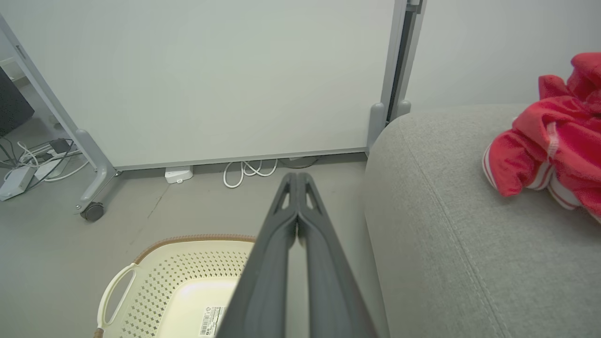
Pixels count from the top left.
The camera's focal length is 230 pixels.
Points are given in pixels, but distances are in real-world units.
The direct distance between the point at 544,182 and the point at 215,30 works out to 651mm.
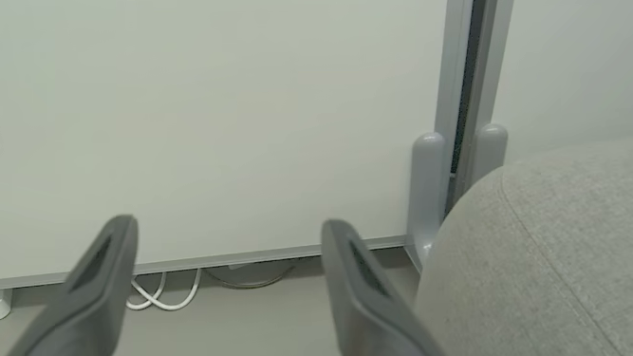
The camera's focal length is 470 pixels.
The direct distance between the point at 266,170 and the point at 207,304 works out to 246mm.
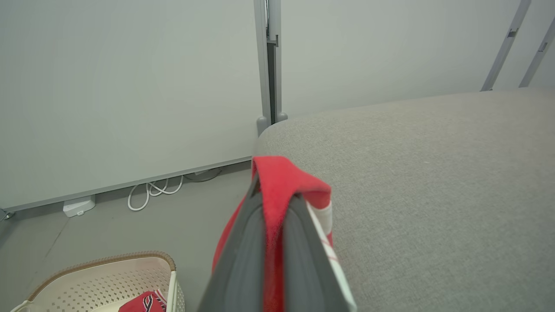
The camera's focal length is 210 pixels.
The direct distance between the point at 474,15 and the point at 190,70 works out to 1076mm.
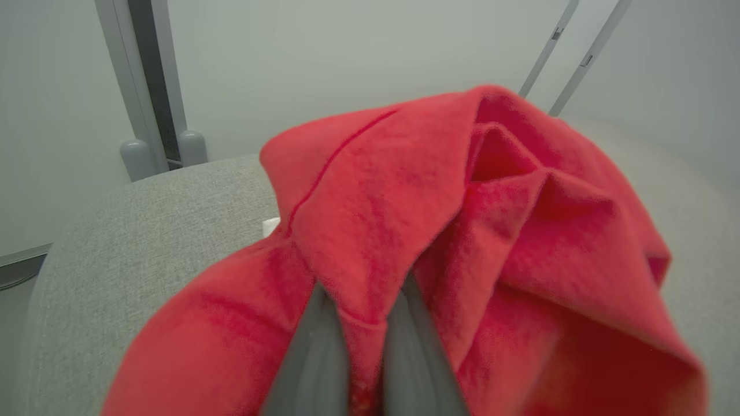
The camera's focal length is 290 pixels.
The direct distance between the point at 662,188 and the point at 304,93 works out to 613mm.
